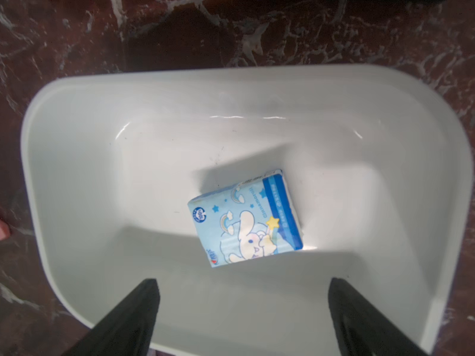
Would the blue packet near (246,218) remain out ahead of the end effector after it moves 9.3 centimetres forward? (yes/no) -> no
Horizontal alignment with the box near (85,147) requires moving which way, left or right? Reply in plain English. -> I'd say left.
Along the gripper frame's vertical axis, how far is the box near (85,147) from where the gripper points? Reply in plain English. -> About 3 centimetres up.
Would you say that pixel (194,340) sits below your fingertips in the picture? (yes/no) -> Yes.
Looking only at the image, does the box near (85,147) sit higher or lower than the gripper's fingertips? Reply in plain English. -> The box near (85,147) is higher in the image.
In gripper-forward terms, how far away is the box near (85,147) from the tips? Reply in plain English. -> Close to 10 centimetres.
